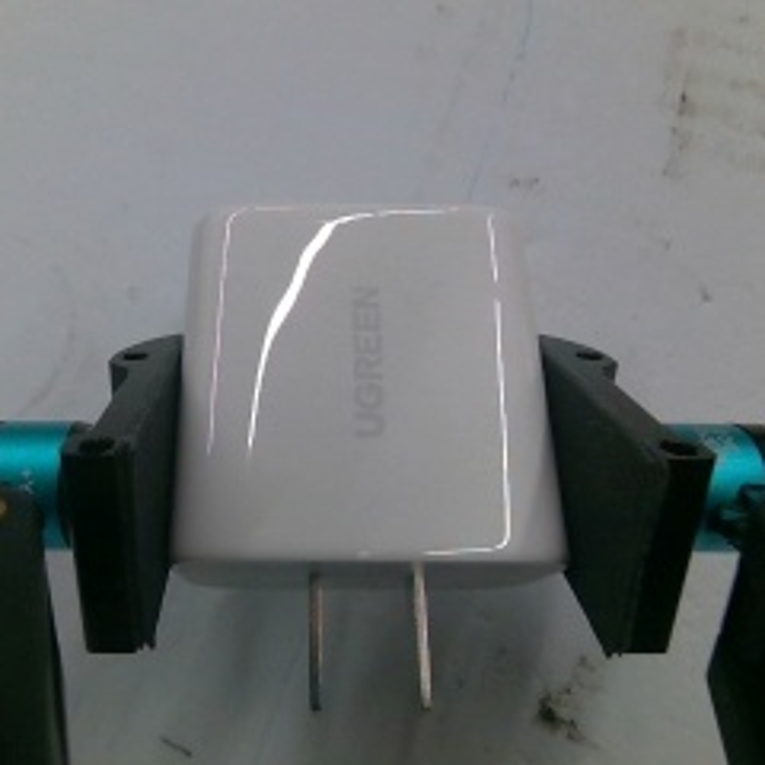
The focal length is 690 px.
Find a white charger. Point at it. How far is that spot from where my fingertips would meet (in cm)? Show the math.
Where the fingertips would meet: pixel (352, 428), depth ~ 11.4 cm
White charger: pixel (364, 470), depth ~ 7.4 cm
Forward = object depth - fingertip depth = 7.4 - 11.4 = -4.0 cm
Right of the fingertips ~ -0.2 cm
Down from the fingertips ~ 0.2 cm
Distance = sqrt(forward**2 + right**2 + down**2) = sqrt((-4.0)**2 + (-0.2)**2 + 0.2**2) = 4.0 cm
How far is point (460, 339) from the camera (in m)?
0.080
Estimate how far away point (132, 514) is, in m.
0.064
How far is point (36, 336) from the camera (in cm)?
13.7
